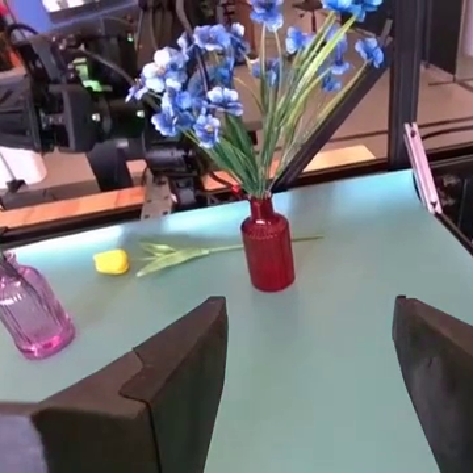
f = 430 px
**Question:** Reading the picture like a line of English text, which of the pink vase at pixel <26, 306> or the red vase at pixel <266, 230> would you reach first?
**Answer:** The pink vase.

**Question:** Told to pick the object farther right in the photo, which should the robot choose: the red vase at pixel <266, 230> or the pink vase at pixel <26, 306>?
**Answer:** The red vase.

